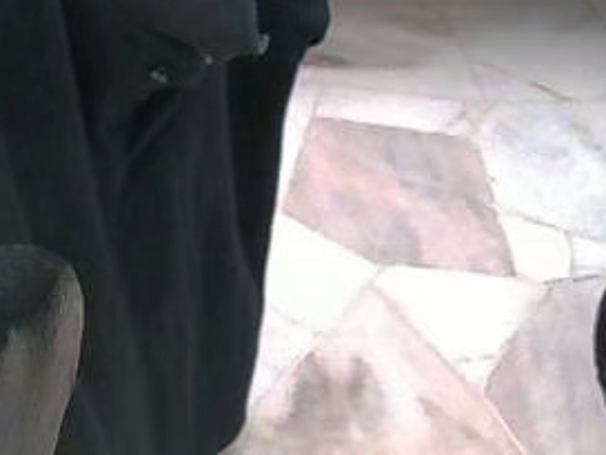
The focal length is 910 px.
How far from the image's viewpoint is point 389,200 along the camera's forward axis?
1.180 metres

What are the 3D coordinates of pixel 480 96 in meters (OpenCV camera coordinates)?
(0.260, -0.190, 1.332)

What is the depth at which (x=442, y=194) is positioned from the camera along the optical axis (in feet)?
3.911

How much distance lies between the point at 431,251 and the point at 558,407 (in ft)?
0.789

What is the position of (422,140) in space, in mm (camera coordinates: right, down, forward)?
(167, -119, 1260)

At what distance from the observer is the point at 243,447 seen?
0.930 m

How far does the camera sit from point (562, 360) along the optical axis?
103.1 cm

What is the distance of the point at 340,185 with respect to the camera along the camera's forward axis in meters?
1.192

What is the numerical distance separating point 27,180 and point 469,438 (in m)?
0.767

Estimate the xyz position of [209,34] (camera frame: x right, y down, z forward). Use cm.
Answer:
(-3.1, -6.4, 29.8)

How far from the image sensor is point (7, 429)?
7.3 centimetres

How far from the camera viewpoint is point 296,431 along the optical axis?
94.7 cm

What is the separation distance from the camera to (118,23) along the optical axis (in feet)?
0.965

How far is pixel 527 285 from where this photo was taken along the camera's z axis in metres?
1.099

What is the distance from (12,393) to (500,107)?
1.296 m

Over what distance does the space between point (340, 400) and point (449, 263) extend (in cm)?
24.3
